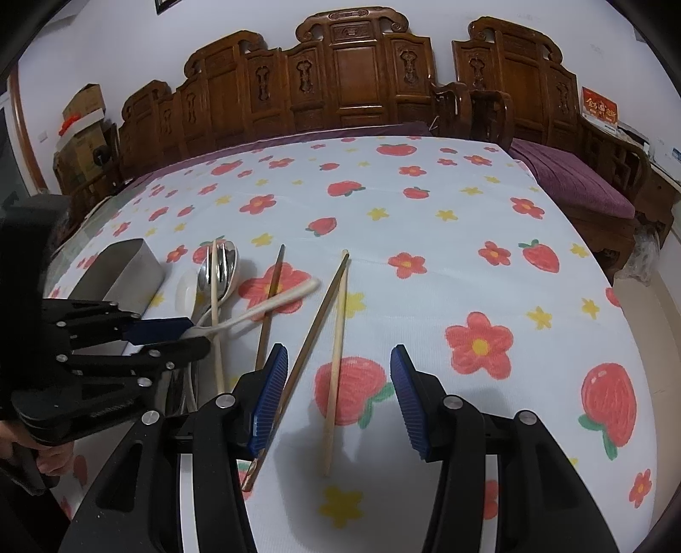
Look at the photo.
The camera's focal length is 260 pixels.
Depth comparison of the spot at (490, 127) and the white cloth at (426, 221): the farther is the spot at (490, 127).
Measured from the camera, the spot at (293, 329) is 7.9 inches away.
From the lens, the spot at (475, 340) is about 6.8 inches away.
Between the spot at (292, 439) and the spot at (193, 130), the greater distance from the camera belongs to the spot at (193, 130).
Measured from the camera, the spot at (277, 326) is 8.1 inches away.
